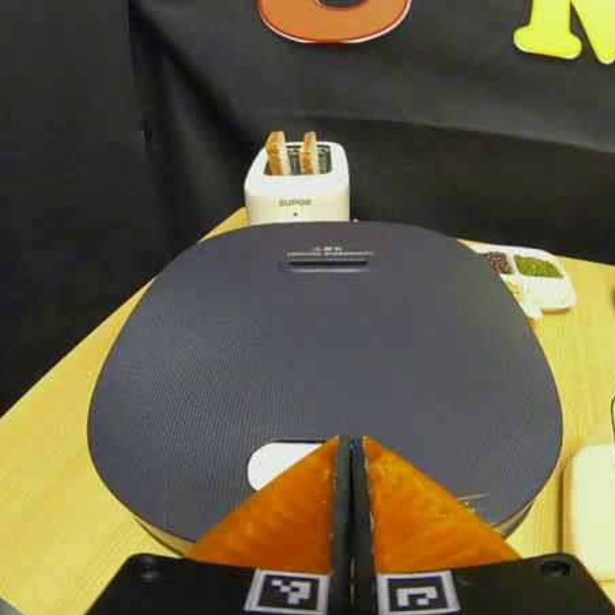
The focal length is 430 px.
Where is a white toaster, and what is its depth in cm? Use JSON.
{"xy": [297, 177], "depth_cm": 48.9}
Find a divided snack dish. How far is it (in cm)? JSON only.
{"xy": [531, 274], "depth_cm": 57.5}
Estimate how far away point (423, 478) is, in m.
0.12
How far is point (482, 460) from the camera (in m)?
0.15
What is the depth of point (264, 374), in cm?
18.5
